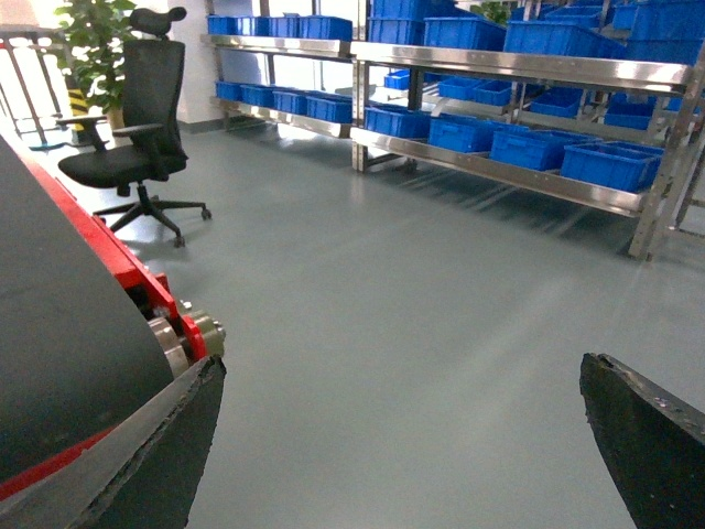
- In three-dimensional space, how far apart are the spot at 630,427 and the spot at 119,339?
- 0.481 m.
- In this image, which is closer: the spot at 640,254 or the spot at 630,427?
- The spot at 630,427.
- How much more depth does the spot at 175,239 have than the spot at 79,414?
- 1.910 m.
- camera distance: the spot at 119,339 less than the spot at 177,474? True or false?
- False.
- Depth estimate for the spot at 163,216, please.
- 2.387 m.
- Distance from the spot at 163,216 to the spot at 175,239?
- 0.173 m.
